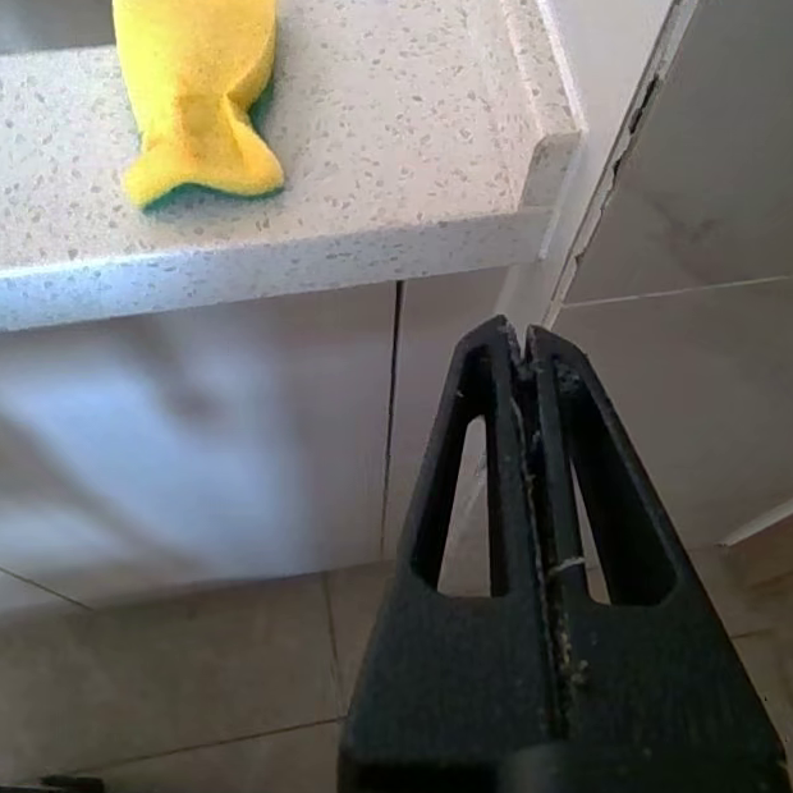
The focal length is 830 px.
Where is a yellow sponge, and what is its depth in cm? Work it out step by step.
Position in the image: (196, 27)
Edges: (129, 95), (265, 86)
Apparent size = sqrt((265 - 129)^2 + (95 - 86)^2) = 136 px
Physical size: about 4.7 cm
Depth = focal length * physical size / apparent size = 830 * 4.7 / 136 = 28.7 cm
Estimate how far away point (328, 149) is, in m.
0.297
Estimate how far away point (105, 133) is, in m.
0.295
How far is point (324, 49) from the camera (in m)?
0.317
